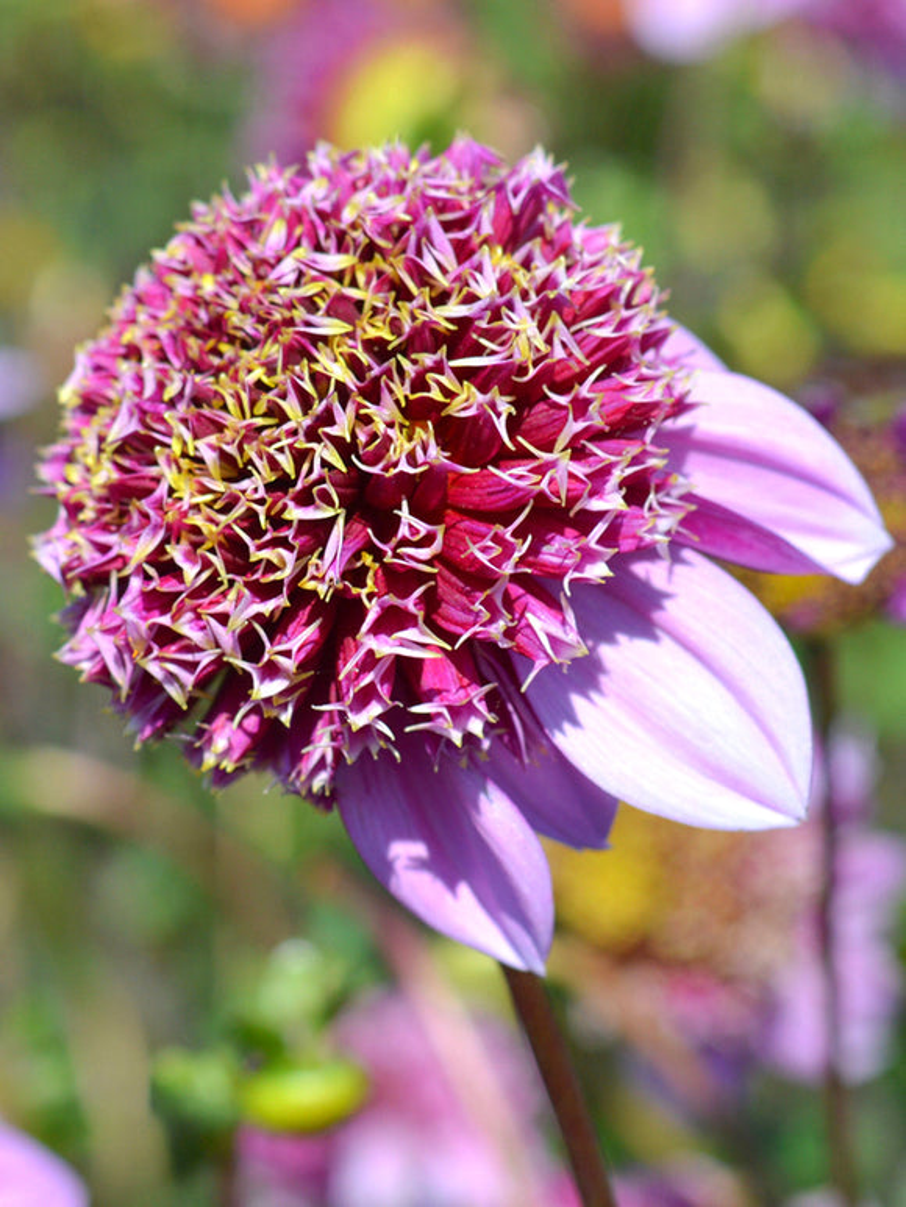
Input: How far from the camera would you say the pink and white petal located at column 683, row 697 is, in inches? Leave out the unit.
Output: 7.0
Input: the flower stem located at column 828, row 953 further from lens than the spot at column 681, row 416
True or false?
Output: true
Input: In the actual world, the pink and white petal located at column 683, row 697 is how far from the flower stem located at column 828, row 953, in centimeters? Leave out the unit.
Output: 6.7
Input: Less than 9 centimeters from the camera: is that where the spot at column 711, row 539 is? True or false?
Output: false
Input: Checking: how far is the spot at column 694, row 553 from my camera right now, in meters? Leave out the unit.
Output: 0.184
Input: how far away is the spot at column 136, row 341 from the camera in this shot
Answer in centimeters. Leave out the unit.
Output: 19.3
